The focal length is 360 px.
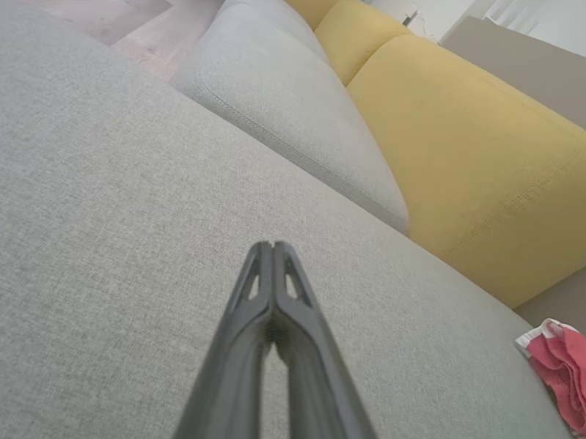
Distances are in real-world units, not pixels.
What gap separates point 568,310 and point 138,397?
0.954 metres

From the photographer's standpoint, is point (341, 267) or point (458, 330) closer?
point (341, 267)

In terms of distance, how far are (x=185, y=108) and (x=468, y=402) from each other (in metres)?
0.400

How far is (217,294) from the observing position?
0.223 metres

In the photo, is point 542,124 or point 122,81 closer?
point 122,81

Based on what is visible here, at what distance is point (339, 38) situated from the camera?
2052mm

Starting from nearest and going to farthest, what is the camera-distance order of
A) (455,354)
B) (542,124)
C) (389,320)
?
1. (389,320)
2. (455,354)
3. (542,124)

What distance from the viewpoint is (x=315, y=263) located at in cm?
31.2

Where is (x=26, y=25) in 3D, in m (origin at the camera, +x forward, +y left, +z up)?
(0.318, 0.253, 0.186)

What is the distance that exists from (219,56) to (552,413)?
0.762 m

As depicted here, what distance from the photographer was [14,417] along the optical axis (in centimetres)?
12.7

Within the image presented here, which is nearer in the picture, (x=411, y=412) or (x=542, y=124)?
(x=411, y=412)

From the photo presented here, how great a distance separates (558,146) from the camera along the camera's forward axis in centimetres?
69.2

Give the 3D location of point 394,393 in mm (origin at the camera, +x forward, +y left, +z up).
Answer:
(266, -74, -129)

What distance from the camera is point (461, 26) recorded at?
1.720 metres

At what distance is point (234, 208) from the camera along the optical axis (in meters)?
0.295

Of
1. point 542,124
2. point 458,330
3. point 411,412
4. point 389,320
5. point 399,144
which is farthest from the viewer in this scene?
point 399,144

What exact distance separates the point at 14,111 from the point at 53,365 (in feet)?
0.582

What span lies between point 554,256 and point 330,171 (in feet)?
1.680

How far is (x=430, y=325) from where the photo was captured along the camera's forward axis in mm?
365

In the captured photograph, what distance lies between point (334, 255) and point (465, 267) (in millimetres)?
553

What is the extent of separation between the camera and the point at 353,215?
46.1 centimetres

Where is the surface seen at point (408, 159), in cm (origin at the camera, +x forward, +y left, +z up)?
(100.1, -31.3, 16.4)
